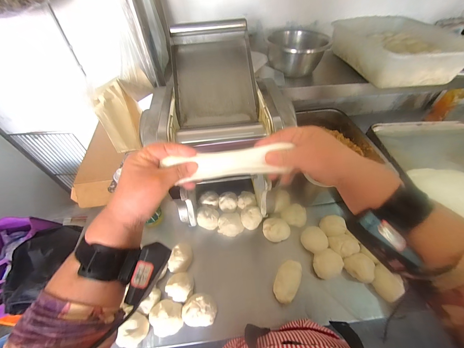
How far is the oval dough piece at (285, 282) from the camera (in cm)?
49.2
